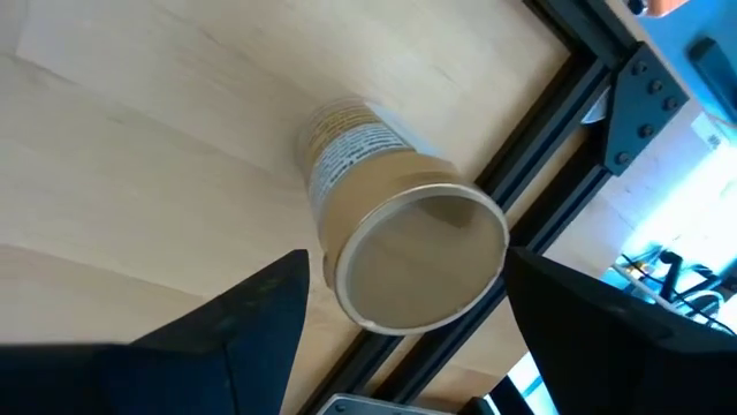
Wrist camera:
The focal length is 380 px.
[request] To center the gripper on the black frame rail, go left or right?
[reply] right
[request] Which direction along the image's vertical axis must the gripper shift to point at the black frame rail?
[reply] The gripper should go up.
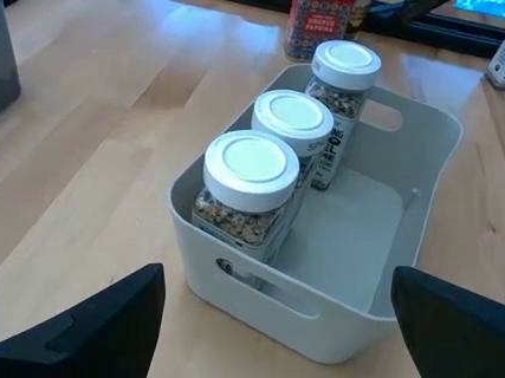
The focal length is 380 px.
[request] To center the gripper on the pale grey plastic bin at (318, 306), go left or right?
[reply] right
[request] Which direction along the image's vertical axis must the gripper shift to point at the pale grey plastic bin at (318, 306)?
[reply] The gripper should go down.
